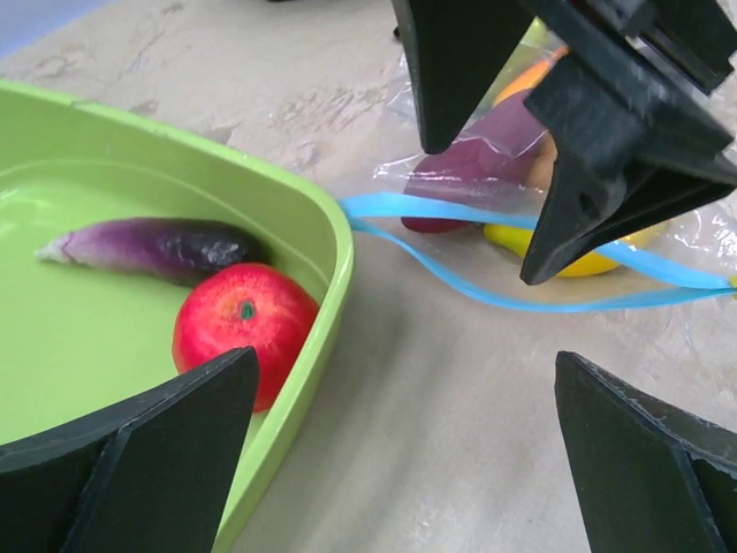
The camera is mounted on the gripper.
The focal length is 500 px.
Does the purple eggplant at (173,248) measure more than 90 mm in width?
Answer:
no
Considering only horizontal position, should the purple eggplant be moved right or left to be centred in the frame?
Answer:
right
